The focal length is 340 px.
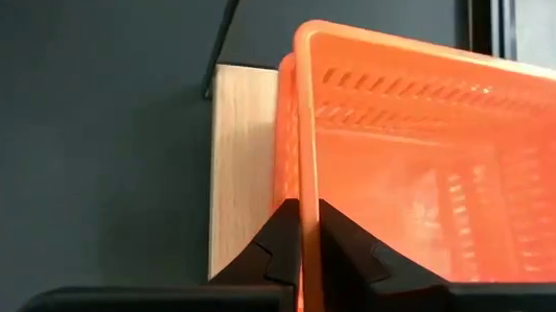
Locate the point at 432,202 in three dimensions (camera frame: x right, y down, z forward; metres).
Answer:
(0.083, 0.025, 0.182)

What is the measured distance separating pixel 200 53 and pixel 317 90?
10.1cm

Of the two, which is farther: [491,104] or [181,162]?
[181,162]

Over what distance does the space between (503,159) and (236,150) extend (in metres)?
0.150

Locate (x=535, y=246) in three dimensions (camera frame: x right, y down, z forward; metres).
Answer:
(0.138, 0.049, 0.179)

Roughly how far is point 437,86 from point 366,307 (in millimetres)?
118

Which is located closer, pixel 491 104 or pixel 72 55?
pixel 491 104

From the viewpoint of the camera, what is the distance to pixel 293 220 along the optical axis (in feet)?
0.286

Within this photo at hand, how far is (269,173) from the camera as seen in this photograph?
0.572 feet

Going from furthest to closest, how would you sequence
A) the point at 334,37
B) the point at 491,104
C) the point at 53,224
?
the point at 53,224 > the point at 491,104 > the point at 334,37

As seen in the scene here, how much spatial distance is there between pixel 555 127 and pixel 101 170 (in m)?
0.242

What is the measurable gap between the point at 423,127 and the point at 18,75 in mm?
219

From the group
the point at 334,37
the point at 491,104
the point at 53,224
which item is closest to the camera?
the point at 334,37

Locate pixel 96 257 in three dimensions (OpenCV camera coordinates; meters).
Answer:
(-0.100, 0.056, 0.187)

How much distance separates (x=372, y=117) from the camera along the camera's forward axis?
0.169 m

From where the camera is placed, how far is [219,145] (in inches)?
6.70

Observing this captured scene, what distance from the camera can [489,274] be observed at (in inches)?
7.08

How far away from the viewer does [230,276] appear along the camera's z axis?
6.1 cm

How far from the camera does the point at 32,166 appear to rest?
0.598 feet

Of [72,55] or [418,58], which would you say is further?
[72,55]

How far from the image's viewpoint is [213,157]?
17.0 cm

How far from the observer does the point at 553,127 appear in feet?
0.560

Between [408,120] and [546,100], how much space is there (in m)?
0.062
